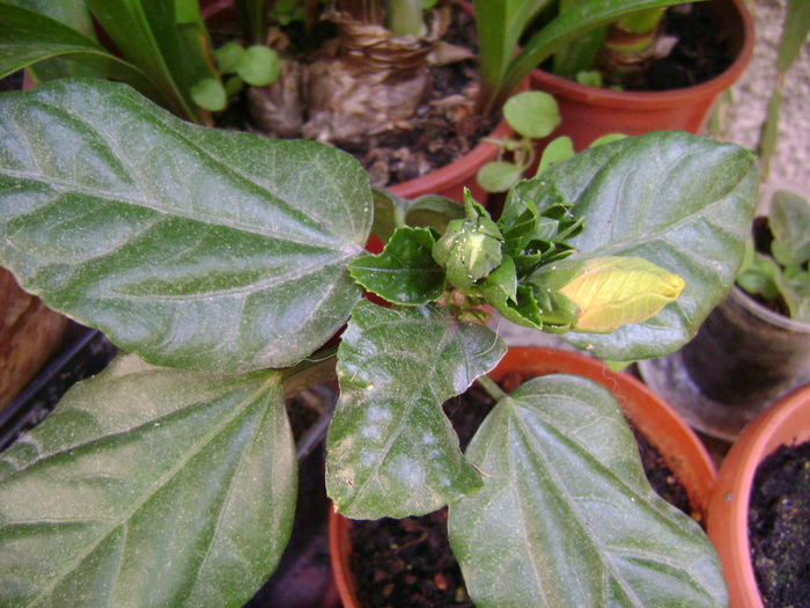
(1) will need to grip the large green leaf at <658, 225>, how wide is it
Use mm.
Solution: Maybe 77 millimeters.
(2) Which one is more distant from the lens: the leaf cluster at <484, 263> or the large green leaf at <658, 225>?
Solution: Looks like the large green leaf.
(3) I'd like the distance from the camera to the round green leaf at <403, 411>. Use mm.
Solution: 245 millimeters or so.
